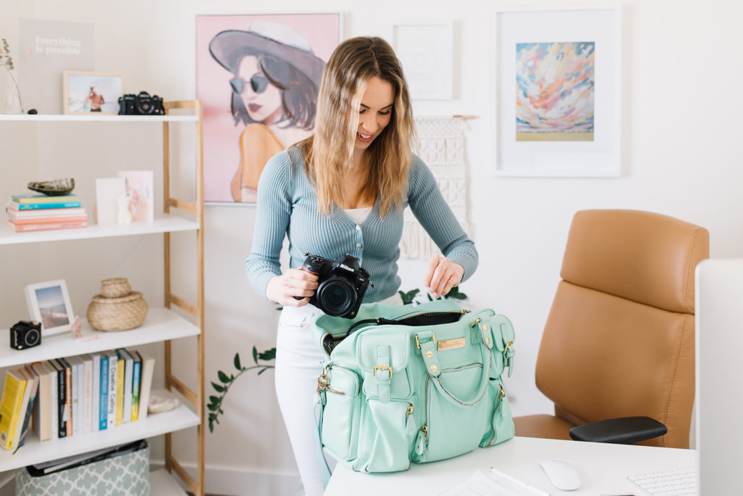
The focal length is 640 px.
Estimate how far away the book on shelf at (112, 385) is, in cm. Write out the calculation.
Endpoints: (112, 351), (113, 427)
Actual size ≈ 25.8 cm
Apparent size = √((113 − 112)² + (427 − 351)²) = 76 px
Depth = focal length × actual size / apparent size = 640 × 25.8 / 76 = 217.3 cm
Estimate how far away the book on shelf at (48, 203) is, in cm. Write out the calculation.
Endpoints: (7, 203), (80, 202)
Actual size ≈ 22.9 cm
Apparent size = √((80 − 7)² + (203 − 202)²) = 73 px
Depth = focal length × actual size / apparent size = 640 × 22.9 / 73 = 200.8 cm
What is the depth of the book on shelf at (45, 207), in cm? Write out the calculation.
Endpoints: (6, 209), (83, 207)
Actual size ≈ 23.9 cm
Apparent size = √((83 − 6)² + (209 − 207)²) = 77 px
Depth = focal length × actual size / apparent size = 640 × 23.9 / 77 = 198.6 cm
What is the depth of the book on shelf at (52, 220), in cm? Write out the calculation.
Endpoints: (8, 220), (87, 220)
Actual size ≈ 24.5 cm
Apparent size = 87 − 8 = 79 px
Depth = focal length × actual size / apparent size = 640 × 24.5 / 79 = 198.5 cm
